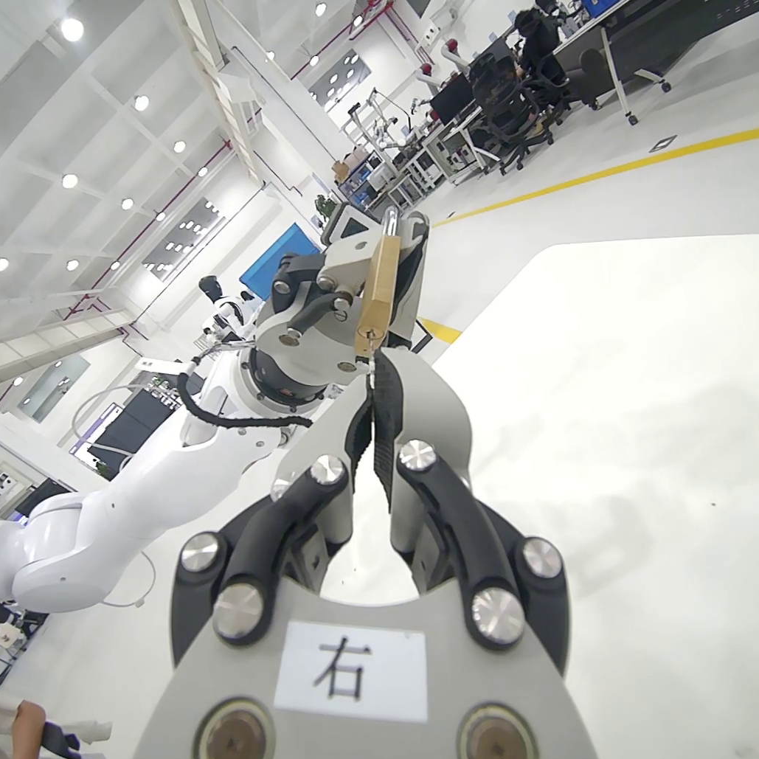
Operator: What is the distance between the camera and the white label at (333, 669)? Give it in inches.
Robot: 2.0 inches
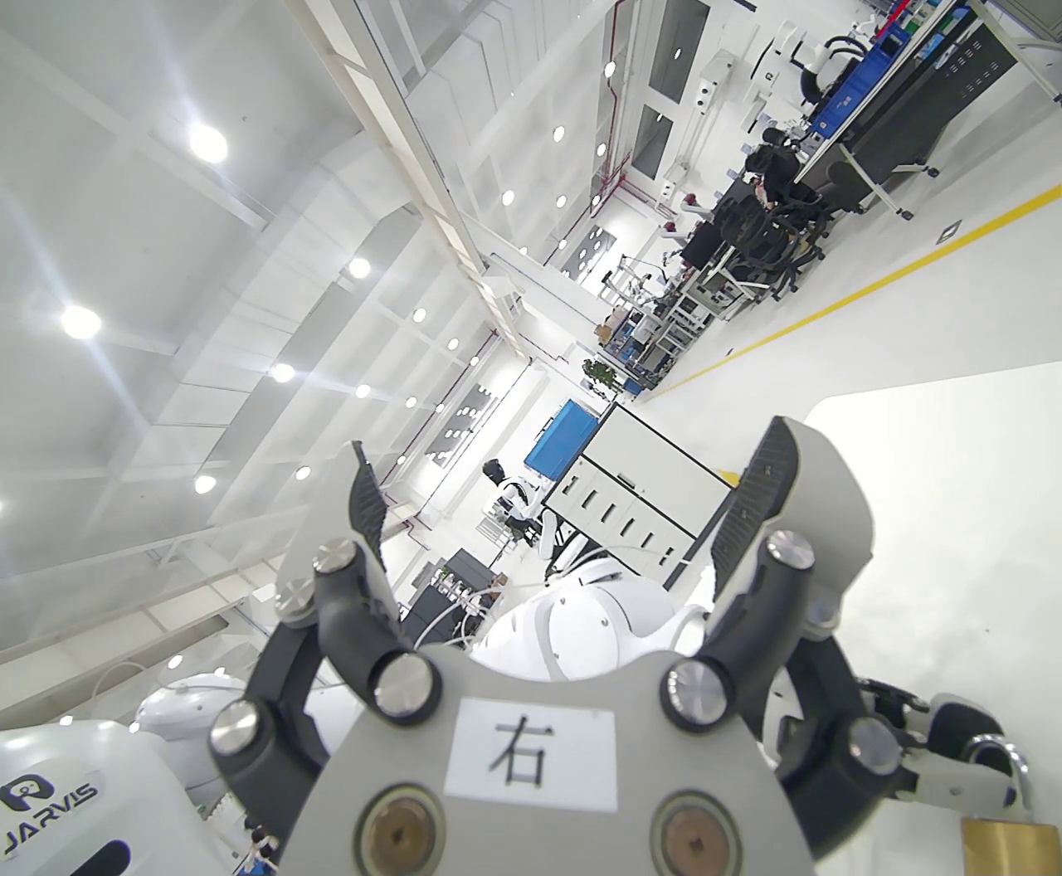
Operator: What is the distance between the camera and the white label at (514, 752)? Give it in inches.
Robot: 2.2 inches
